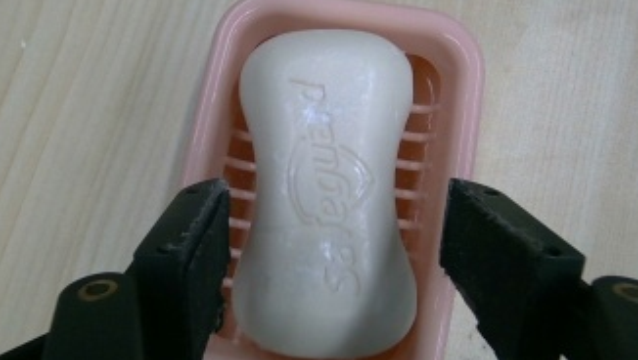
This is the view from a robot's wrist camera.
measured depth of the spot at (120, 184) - 15.9 cm
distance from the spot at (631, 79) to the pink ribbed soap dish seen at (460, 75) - 7.9 cm
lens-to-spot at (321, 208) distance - 10.8 cm
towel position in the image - No towel visible
